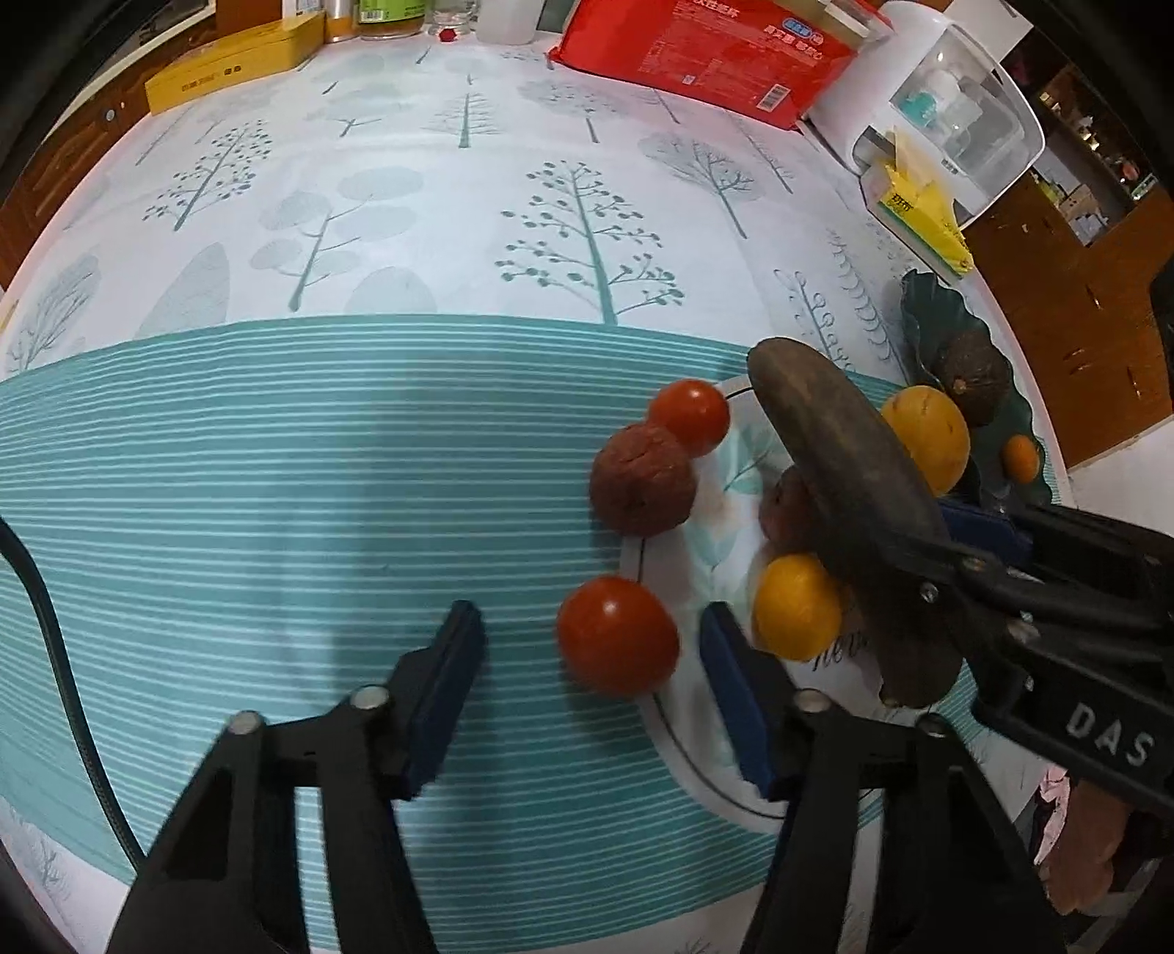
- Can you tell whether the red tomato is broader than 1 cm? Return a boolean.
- True
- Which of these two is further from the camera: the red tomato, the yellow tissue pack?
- The yellow tissue pack
